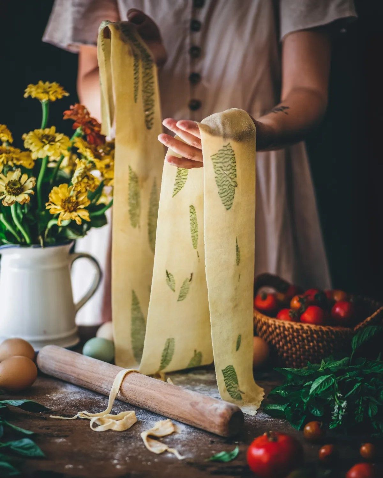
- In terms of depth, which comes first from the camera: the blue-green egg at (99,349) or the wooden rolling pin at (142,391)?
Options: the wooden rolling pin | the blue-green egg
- the wooden rolling pin
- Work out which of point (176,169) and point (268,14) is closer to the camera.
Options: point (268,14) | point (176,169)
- point (176,169)
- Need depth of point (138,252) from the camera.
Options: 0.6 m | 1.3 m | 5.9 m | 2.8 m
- 1.3 m
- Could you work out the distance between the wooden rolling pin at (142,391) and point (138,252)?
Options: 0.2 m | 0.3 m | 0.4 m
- 0.3 m
